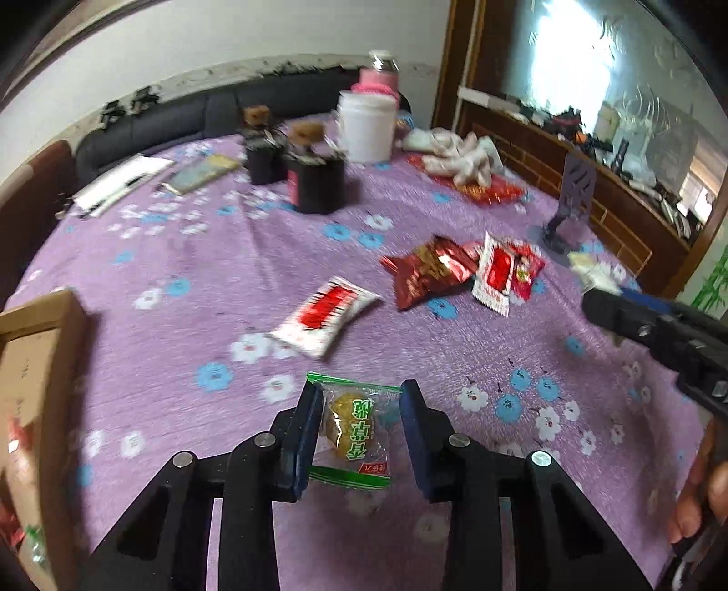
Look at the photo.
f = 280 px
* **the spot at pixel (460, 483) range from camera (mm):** 62
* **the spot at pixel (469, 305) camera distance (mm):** 210
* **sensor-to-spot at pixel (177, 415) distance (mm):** 133
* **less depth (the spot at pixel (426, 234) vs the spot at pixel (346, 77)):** spot at pixel (426, 234)
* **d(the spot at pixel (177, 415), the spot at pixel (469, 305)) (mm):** 221
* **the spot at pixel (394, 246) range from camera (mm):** 244
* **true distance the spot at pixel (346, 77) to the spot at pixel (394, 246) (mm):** 1408
